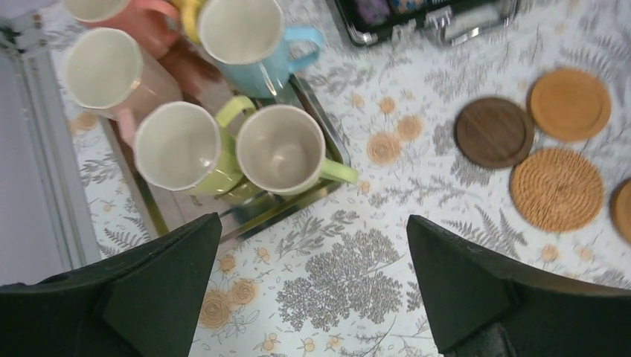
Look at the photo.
the spot at (33, 212) depth from viewpoint - 43.7 centimetres
sensor-to-spot at (230, 187) distance - 36.1 centimetres
distance camera to the spot at (406, 155) - 38.6 centimetres
the spot at (199, 27) depth estimate - 30.3 centimetres
farther from viewpoint the spot at (62, 149) vs the spot at (459, 320) - the spot at (62, 149)
the spot at (556, 145) distance to camera - 37.6 centimetres
dist the spot at (62, 149) to the spot at (459, 320) - 53.0 centimetres
the spot at (556, 145) to the spot at (406, 155) straight line - 17.7 centimetres
